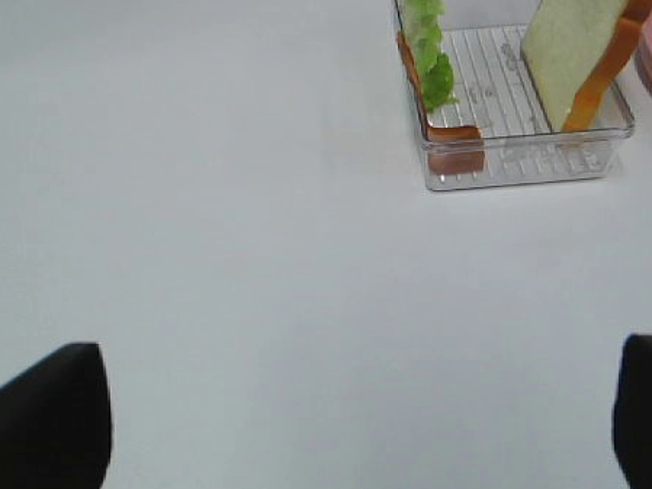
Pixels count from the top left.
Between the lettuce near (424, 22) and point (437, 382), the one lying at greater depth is the lettuce near (424, 22).
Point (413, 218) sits four hundred fifty-two millimetres from the camera.
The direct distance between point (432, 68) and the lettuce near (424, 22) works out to thirty-one millimetres.
